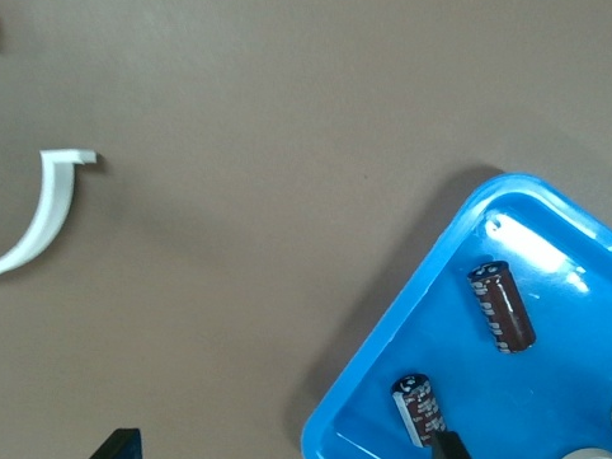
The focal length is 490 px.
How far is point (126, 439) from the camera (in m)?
0.14
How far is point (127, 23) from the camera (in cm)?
32.9
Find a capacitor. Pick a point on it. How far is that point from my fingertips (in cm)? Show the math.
Where the fingertips would meet: pixel (286, 457), depth ≈ 16.4 cm
Capacitor: pixel (493, 284), depth ≈ 33.7 cm
Ahead = object depth − fingertip depth = 33.7 − 16.4 = 17.3 cm
Right of the fingertips ≈ 13.1 cm
Down from the fingertips ≈ -5.3 cm
Straight-line distance = √(ahead² + right² + down²) = √(17.3² + 13.1² + (-5.3)²) = 22.3 cm
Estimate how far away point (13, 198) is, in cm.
35.5
